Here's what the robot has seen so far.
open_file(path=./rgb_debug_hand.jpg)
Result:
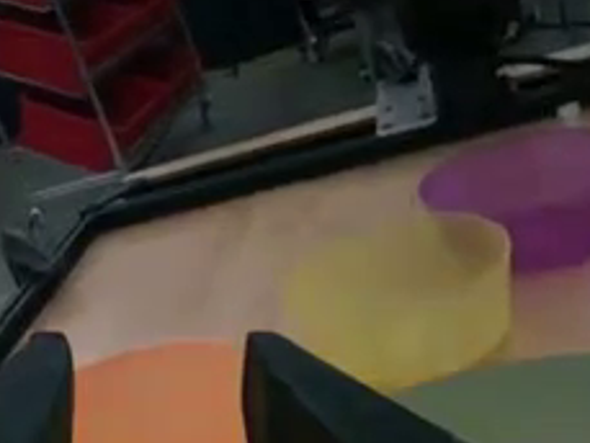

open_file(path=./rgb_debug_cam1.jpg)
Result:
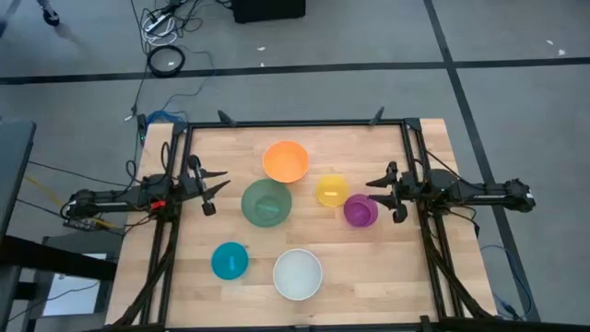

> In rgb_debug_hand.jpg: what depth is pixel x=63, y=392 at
That's 8.5 cm.
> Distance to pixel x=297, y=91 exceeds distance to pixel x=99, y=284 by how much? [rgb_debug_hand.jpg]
276.0 cm behind.
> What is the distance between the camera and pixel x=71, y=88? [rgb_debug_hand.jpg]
It's about 256.0 cm away.
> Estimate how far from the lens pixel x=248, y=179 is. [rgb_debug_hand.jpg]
77.9 cm from the camera.
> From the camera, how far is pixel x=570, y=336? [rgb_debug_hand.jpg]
About 44.0 cm.
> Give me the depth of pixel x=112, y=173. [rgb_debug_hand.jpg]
266.9 cm from the camera.
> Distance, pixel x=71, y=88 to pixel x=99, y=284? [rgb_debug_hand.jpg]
About 200.7 cm, straight-line.
